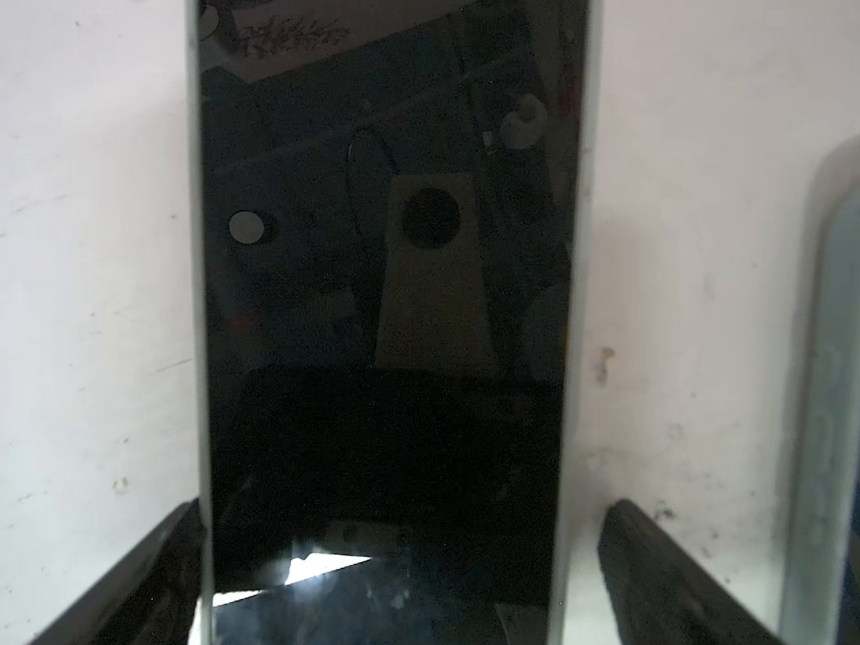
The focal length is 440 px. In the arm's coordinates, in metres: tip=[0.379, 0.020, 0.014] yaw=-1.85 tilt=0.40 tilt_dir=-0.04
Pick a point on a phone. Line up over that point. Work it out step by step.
Phone: at (393, 57)
Where the gripper would land: (401, 524)
Gap right in the picture ≈ -0.001 m
Gap up in the picture ≈ 0.086 m
Picture right, in the arm's axes = (cos(yaw), sin(yaw)) = (cos(-1.85), sin(-1.85)) = (-0.276, -0.961)
Picture up, in the arm's axes = (-sin(yaw), cos(yaw)) = (0.961, -0.276)
Move = gap right × picture right + gap up × picture up = -0.001 × (-0.276, -0.961) + 0.086 × (0.961, -0.276) = (0.083, -0.023) m
New position = tip + move = (0.379, 0.020) + (0.083, -0.023) = (0.462, -0.003) m
Distance to move = √(0.083² + (-0.023)²) = 0.086 m
Already lined up (within 0.02 m)? 0.086 ≥ 0.02, so no
